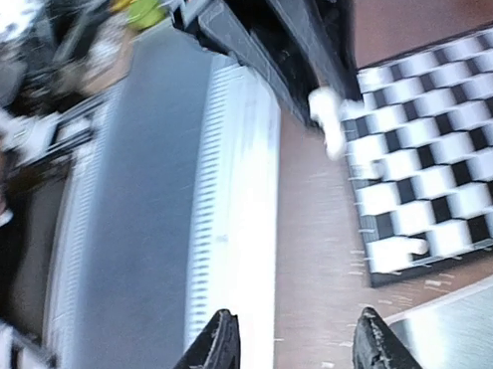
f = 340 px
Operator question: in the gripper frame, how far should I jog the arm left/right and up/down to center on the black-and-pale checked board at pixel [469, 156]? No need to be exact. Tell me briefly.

You'd move 19 centimetres to the right and 6 centimetres down.

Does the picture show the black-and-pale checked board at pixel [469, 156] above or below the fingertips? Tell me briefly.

The black-and-pale checked board at pixel [469, 156] appears above the fingertips in the picture.

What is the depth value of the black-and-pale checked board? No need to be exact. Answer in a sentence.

The camera depth at the black-and-pale checked board is 33 centimetres.

